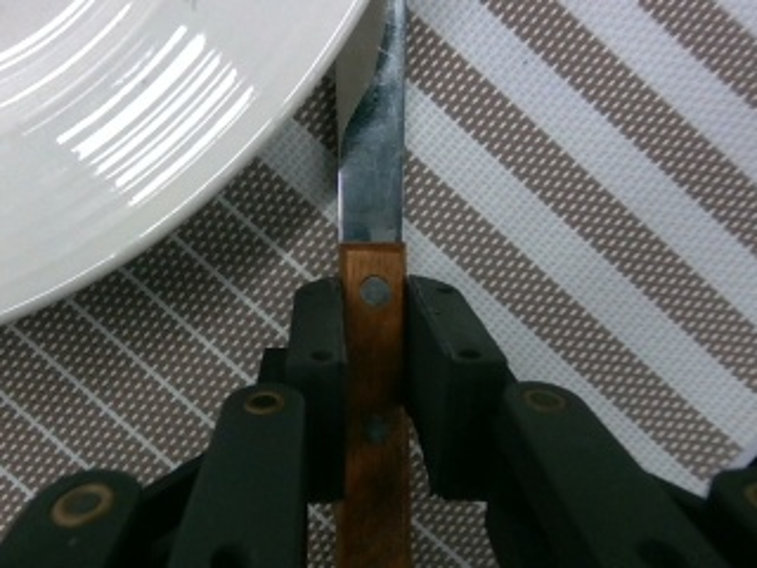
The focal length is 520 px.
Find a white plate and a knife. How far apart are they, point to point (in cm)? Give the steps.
White plate: pixel (48, 124), depth ≈ 9.5 cm
Knife: pixel (374, 507), depth ≈ 9.1 cm
Gap across the image ≈ 9.2 cm
Depth gap = 9.5 - 9.1 = 0.4 cm
Straight-line distance = √(gap across the image² + depth gap²) = √(9.2² + 0.4²) = 9.2 cm
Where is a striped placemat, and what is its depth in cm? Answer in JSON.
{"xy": [618, 173], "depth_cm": 11.2}
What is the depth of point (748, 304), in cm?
11.4
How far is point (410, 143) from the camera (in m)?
0.10
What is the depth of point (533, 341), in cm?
11.4
